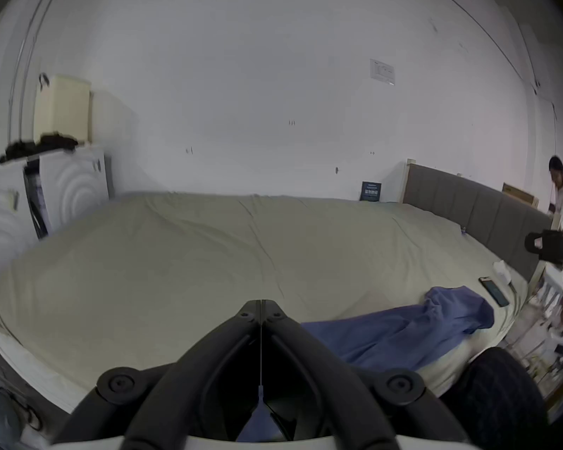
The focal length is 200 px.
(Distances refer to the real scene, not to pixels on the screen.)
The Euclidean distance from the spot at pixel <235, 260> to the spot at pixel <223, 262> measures 0.037 m.
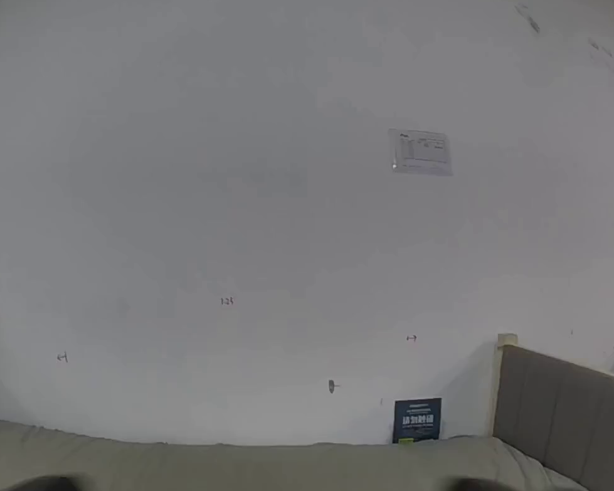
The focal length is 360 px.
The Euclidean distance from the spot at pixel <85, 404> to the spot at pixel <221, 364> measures 0.571 m.
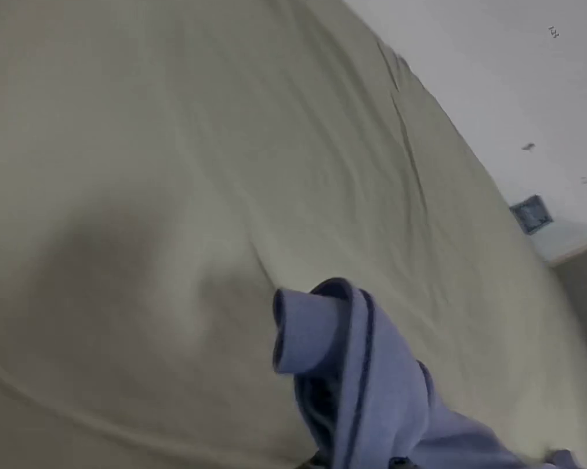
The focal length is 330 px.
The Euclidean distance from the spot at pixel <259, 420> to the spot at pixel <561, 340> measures 0.956 m.
